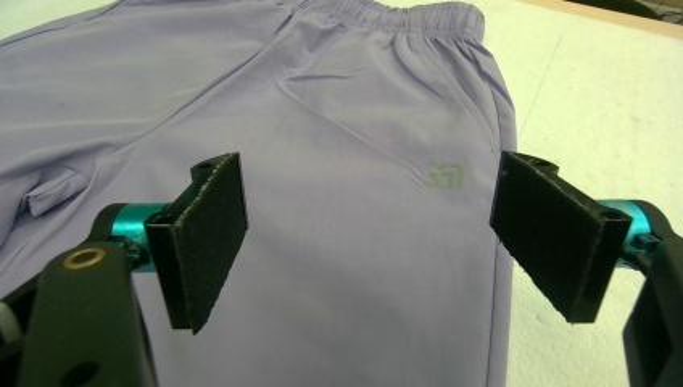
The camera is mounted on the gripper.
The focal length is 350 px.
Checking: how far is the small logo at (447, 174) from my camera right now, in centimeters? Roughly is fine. Around 20 centimeters.
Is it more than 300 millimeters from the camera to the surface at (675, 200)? No.
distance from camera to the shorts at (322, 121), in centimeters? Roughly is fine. That's 23 centimeters.
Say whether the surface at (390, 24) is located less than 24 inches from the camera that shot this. Yes.
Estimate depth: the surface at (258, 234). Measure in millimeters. About 174 millimeters from the camera.
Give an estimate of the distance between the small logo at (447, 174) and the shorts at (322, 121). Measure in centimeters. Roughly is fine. Roughly 9 centimeters in a straight line.
